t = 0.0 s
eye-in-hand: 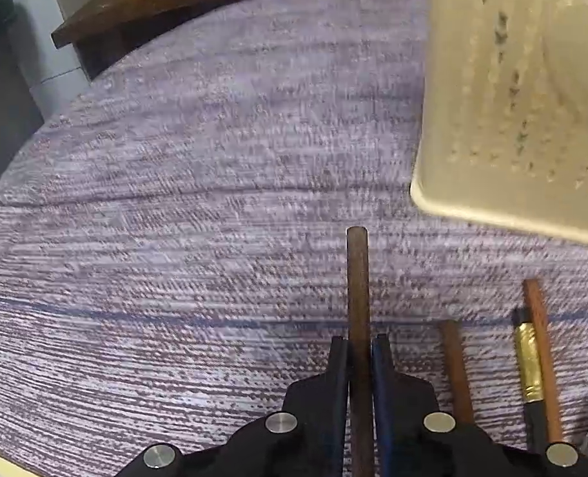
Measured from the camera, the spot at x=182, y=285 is 180 mm away.
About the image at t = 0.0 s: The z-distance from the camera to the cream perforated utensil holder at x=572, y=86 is 103 mm.
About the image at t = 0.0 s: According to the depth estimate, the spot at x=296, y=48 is 305 mm from the camera.
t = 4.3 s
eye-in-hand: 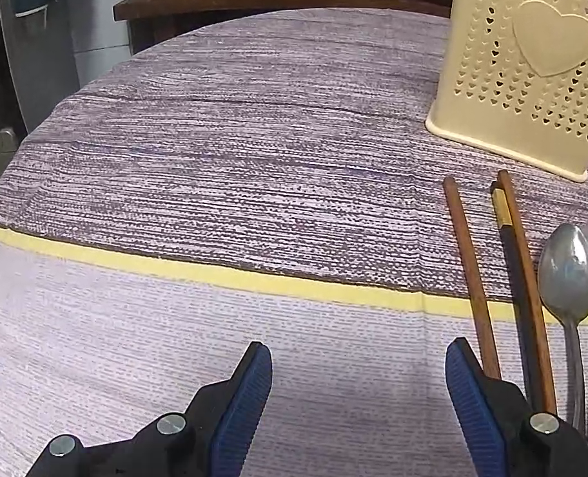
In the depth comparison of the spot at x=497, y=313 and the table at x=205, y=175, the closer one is the spot at x=497, y=313.
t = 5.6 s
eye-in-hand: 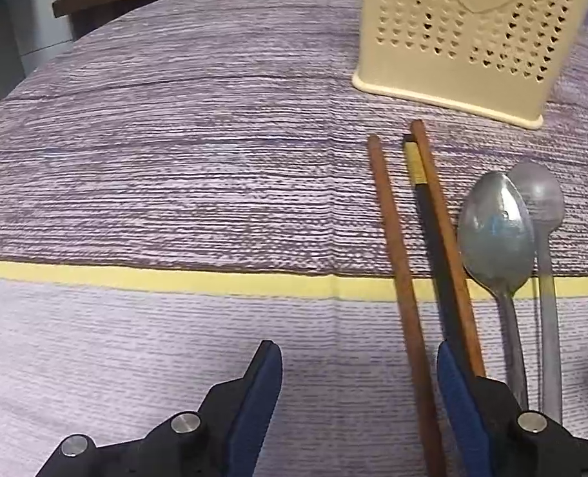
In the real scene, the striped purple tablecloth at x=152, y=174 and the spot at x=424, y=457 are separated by 181 mm, point to point.
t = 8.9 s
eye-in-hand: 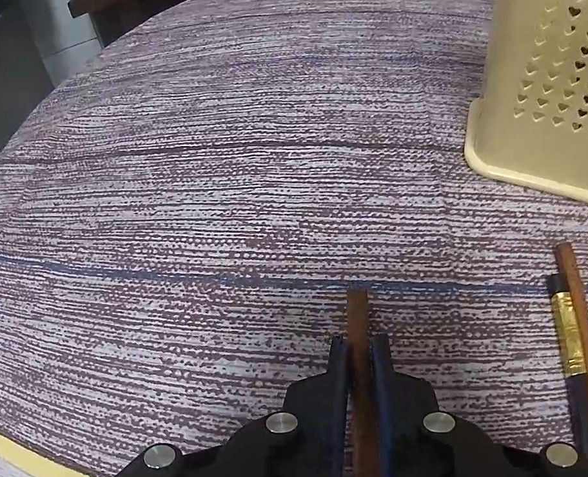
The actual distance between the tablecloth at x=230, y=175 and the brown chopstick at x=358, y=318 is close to 94 mm.
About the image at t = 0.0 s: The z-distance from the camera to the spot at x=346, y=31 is 314 mm.
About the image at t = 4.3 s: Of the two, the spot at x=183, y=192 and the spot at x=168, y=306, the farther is the spot at x=183, y=192.
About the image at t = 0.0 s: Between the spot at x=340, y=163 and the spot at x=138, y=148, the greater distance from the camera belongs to the spot at x=138, y=148.
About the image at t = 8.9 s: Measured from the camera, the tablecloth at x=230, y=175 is 186 mm away.
